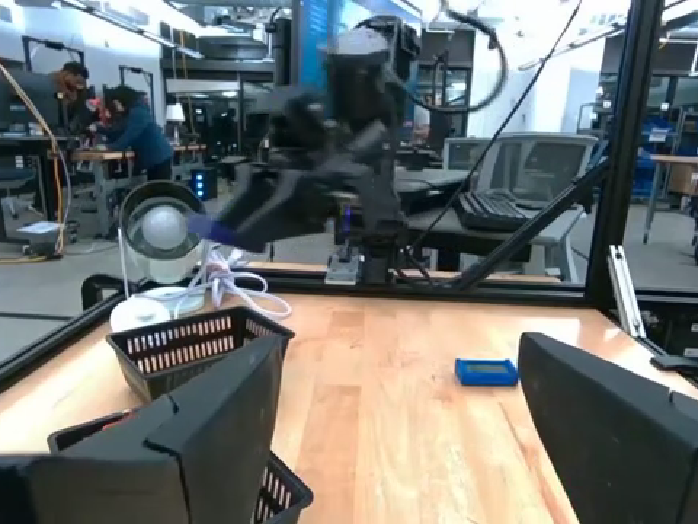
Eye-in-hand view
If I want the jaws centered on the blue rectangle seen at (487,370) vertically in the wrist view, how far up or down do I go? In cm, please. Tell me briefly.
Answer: Looks like 22.9 centimeters down.
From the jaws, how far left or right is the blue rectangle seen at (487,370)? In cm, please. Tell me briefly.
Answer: Roughly 13.5 centimeters to the right.
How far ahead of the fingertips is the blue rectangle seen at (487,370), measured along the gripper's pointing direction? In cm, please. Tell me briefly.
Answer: Looks like 35.2 centimeters.
